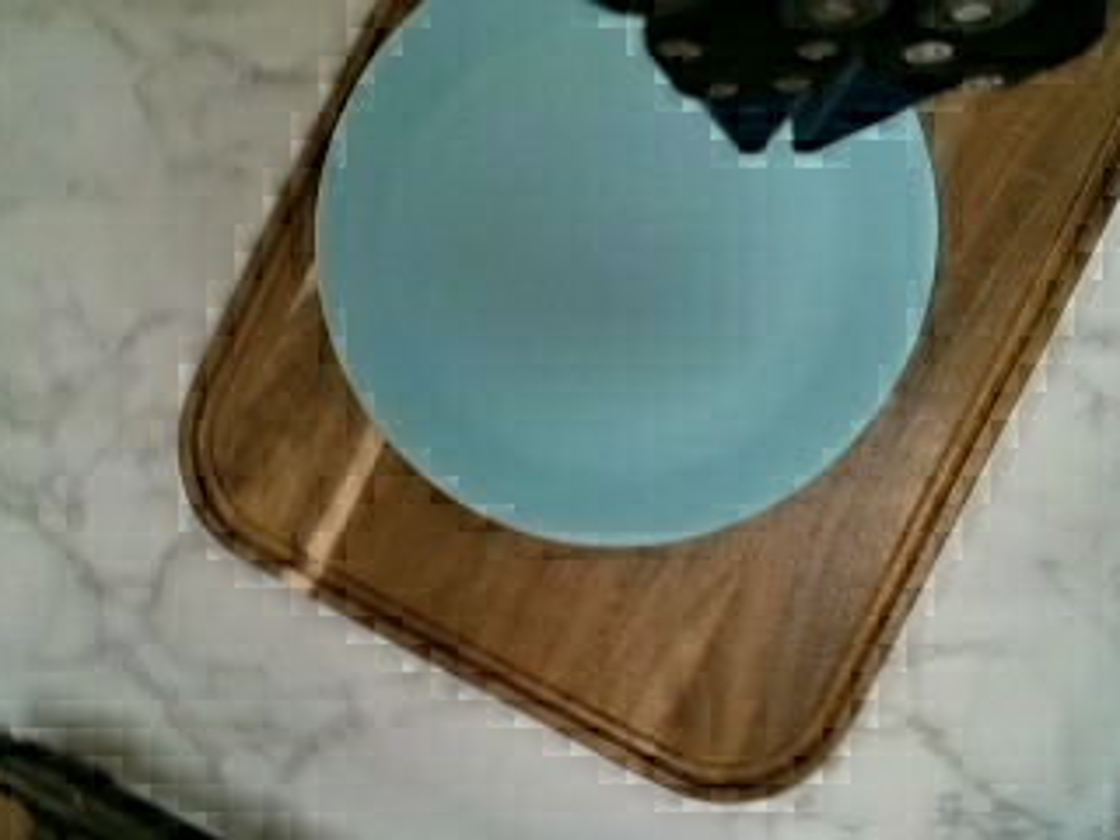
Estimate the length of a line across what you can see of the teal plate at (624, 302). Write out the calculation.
Actual span ≈ 24.6 cm
Opposite edges: (324, 186), (889, 384)
Span in pixels = √((889 − 324)² + (384 − 186)²) = 599 px
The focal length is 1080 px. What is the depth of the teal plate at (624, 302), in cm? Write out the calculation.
Distance from the camera = focal length × actual span ÷ span in pixels = 1080 × 24.6 ÷ 599 = 44.4 cm
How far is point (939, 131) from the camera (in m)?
0.448
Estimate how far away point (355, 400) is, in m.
0.474
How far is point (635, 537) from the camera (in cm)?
43.4
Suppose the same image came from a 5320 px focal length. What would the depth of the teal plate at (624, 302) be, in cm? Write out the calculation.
Distance from the camera = focal length × actual span ÷ span in pixels = 5320 × 24.6 ÷ 599 = 218.5 cm
